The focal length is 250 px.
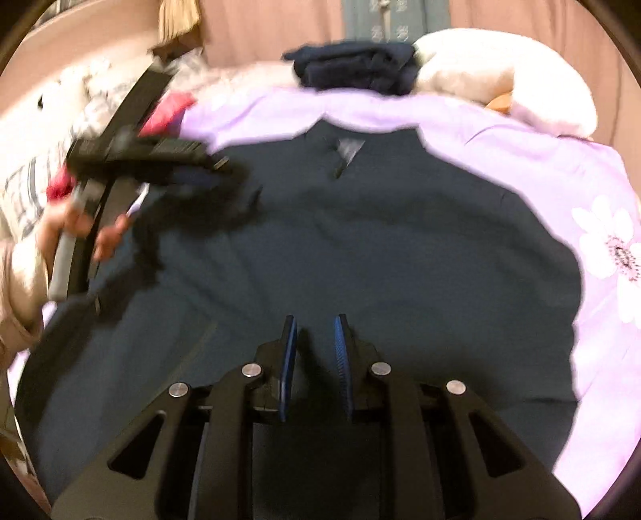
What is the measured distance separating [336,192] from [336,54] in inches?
13.89

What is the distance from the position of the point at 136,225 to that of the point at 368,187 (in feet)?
0.931

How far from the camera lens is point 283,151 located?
32.3 cm

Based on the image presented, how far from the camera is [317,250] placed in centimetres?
19.0

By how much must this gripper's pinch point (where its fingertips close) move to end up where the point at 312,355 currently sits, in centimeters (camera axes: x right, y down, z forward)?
(-0.3, 1.9, 0.8)

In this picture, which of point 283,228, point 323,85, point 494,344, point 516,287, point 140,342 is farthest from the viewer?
point 323,85

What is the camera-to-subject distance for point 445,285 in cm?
14.7

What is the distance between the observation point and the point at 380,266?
6.63 inches

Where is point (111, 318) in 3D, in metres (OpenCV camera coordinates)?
(-0.200, 0.056, 0.173)

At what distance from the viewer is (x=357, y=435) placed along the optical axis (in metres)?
0.105

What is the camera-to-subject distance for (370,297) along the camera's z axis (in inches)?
5.91

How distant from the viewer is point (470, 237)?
0.172 m

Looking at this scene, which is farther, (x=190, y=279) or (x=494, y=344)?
(x=190, y=279)

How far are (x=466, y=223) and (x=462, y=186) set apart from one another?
2.50 inches

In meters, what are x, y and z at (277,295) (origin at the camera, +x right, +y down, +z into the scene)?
(-0.027, 0.023, 0.168)

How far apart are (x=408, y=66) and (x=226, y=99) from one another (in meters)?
0.457

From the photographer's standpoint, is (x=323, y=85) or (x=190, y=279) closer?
(x=190, y=279)

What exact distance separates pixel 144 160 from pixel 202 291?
0.366 feet

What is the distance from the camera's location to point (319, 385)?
12.6 centimetres

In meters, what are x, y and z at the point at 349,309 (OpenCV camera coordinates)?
(0.020, 0.029, 0.148)

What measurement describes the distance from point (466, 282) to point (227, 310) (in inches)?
6.64

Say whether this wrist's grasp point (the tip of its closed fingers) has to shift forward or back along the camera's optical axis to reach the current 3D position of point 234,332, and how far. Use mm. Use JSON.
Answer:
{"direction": "forward", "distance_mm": 26}

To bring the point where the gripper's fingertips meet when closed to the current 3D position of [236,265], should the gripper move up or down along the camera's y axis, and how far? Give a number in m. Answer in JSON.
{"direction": "up", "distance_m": 0.034}

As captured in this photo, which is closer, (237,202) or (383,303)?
(383,303)

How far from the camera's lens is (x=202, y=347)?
14.9 cm

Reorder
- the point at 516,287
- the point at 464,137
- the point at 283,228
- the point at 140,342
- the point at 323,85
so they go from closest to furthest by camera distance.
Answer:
the point at 516,287
the point at 140,342
the point at 283,228
the point at 464,137
the point at 323,85

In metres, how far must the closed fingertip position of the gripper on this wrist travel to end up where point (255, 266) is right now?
0.082
